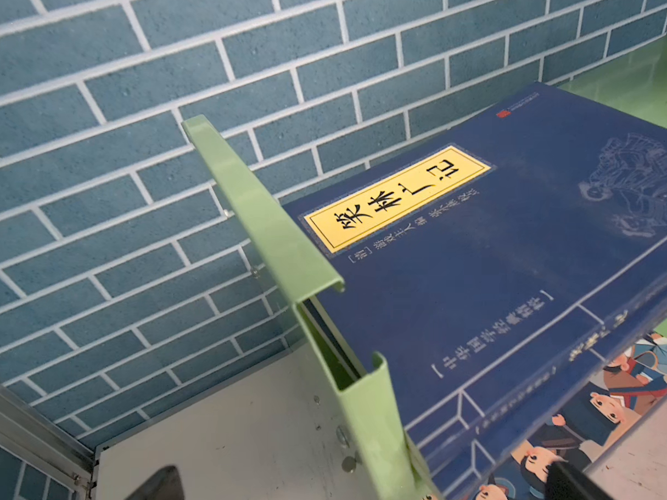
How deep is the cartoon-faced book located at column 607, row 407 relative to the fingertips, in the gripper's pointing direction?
12.5 cm

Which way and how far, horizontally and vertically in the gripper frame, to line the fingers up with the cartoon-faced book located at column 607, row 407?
Right: 17.3 cm, then down: 10.9 cm

